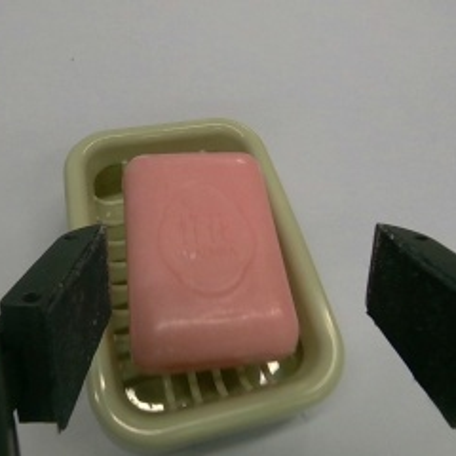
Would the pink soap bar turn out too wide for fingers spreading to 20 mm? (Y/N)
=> Y
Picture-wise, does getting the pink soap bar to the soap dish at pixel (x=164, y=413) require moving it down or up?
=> down
